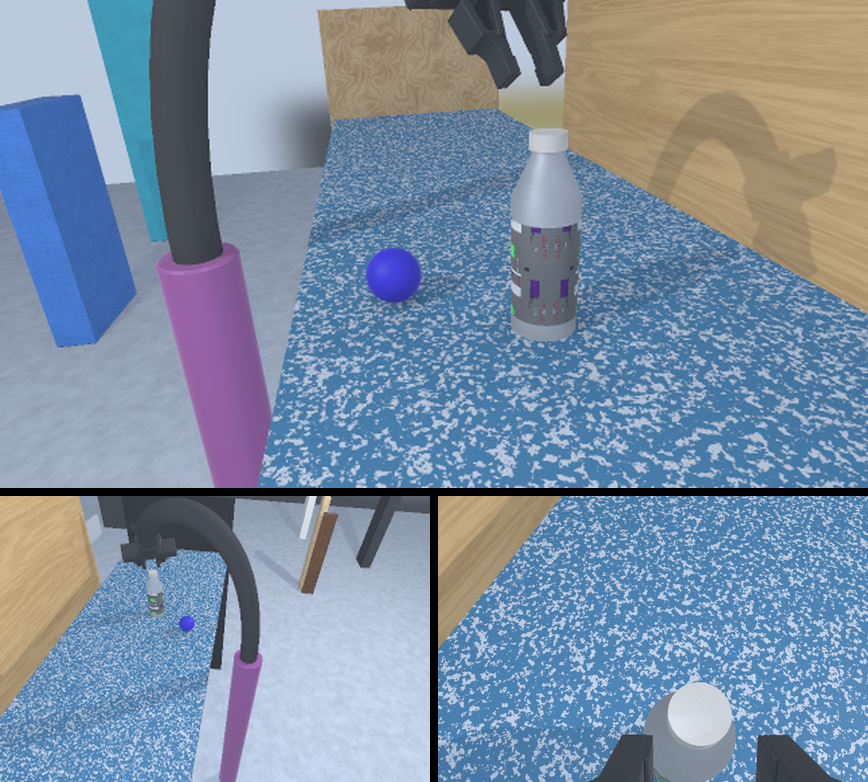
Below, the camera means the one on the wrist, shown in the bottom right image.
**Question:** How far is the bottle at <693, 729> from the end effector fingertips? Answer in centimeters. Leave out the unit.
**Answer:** 4.1

